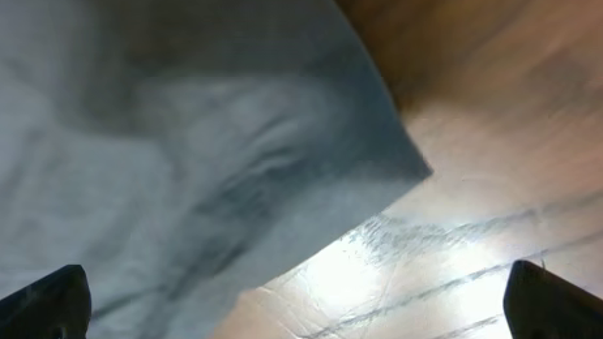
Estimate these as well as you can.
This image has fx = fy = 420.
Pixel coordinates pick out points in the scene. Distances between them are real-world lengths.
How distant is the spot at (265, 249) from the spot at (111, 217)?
6 cm

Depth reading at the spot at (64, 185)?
16 cm

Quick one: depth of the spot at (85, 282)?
10 cm

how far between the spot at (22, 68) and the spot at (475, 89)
16 cm

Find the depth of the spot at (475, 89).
13 cm

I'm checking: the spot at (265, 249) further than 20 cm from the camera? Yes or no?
no

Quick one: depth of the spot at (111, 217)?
16 cm

